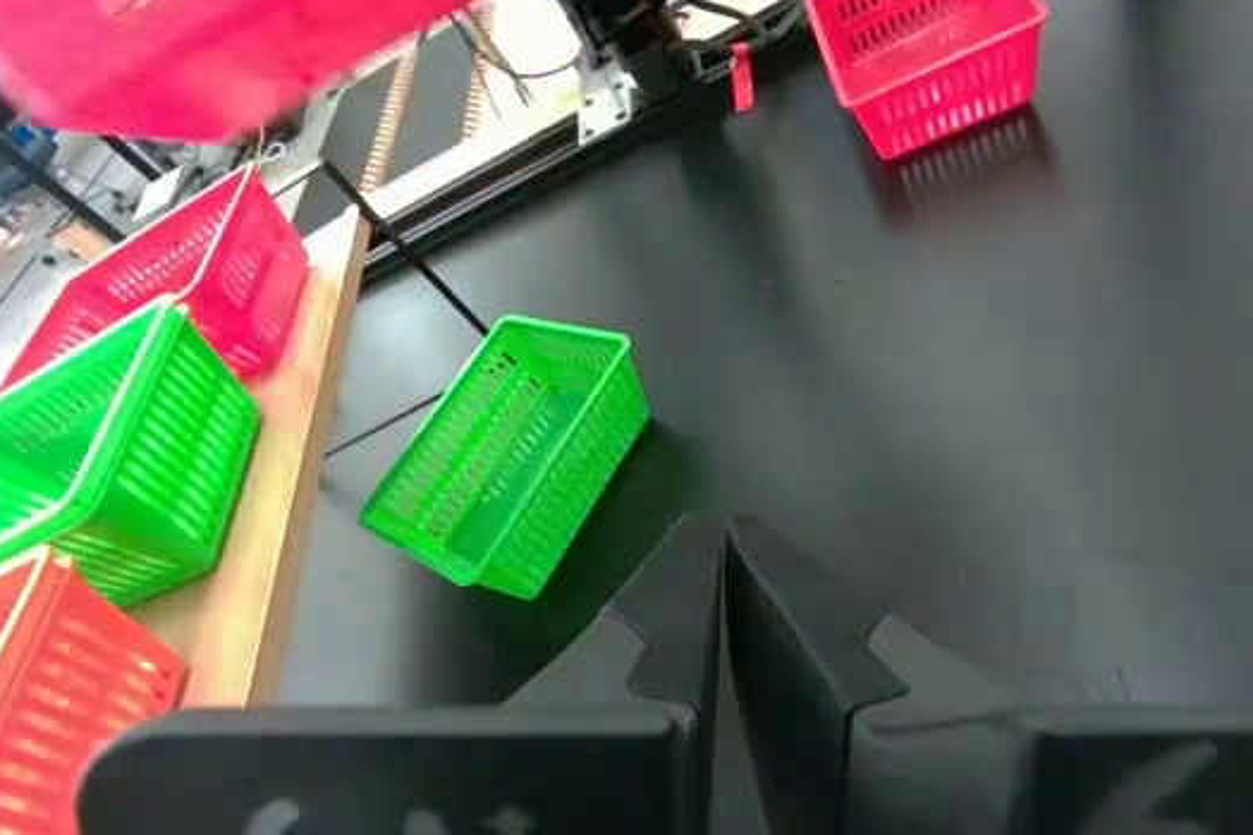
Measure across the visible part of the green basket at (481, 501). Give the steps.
True span ≈ 12.2 cm
Opposite edges: (443, 399), (599, 497)
Span in pixels = √((599 − 443)² + (497 − 399)²) = 184 px
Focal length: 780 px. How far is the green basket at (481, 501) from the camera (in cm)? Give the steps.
Depth = focal length × true span / span in pixels = 780 × 12.2 / 184 = 51.7 cm
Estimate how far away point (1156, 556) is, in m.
0.330
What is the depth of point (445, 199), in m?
0.813
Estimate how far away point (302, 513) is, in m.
0.341
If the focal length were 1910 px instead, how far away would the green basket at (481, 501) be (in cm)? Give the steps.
Depth = focal length × true span / span in pixels = 1910 × 12.2 / 184 = 126.6 cm
